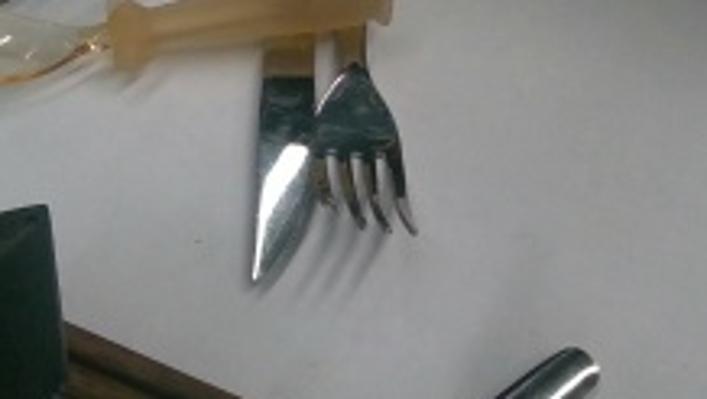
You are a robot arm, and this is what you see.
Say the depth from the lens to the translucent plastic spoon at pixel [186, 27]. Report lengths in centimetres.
I'd say 19.0 cm.

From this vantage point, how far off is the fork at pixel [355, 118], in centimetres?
Roughly 18.8 cm.

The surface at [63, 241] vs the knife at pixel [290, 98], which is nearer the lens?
It's the surface at [63, 241].

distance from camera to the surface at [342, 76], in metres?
Depth: 0.197 m.

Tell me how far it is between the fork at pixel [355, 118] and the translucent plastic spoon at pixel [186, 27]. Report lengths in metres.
It's about 0.053 m.

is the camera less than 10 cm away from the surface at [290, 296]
no

